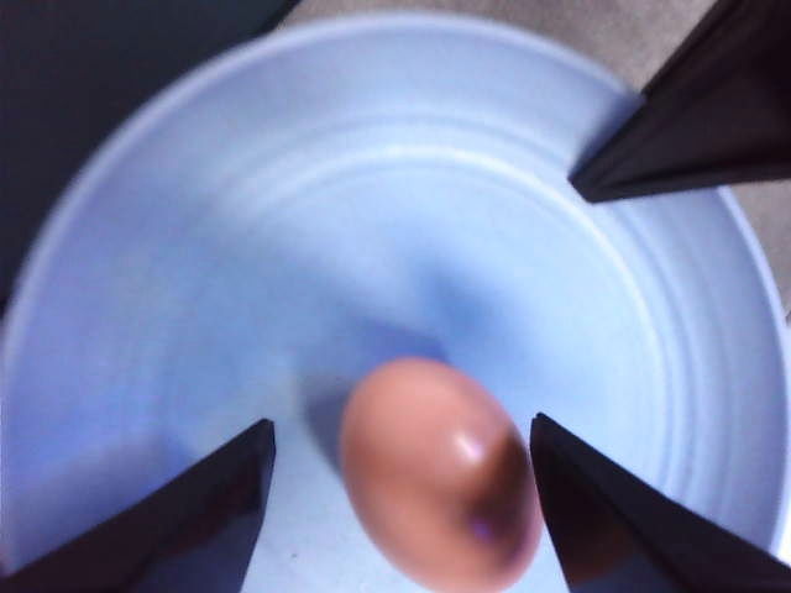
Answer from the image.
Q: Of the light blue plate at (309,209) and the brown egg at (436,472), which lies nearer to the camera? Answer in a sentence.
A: Between the light blue plate at (309,209) and the brown egg at (436,472), the one closer to the camera is the brown egg.
